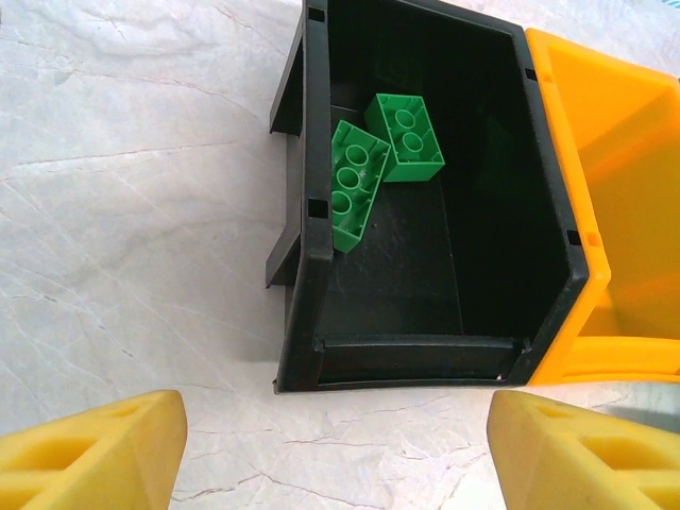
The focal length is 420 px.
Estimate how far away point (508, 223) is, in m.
0.204
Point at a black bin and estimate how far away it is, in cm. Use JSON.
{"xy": [463, 278], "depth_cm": 23.3}
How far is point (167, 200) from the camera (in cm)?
20.4
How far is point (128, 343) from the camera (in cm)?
17.6
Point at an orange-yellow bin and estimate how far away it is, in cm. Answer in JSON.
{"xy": [612, 111], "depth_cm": 26.8}
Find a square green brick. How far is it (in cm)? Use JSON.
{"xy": [397, 119], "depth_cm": 24.5}
